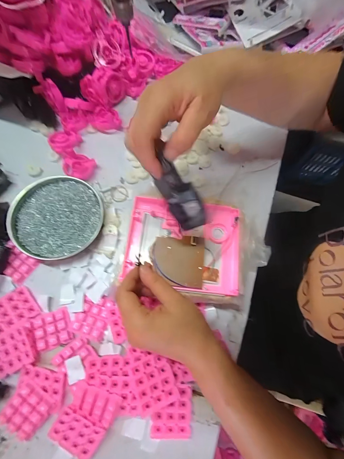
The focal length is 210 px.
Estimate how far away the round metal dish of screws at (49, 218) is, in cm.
32.6
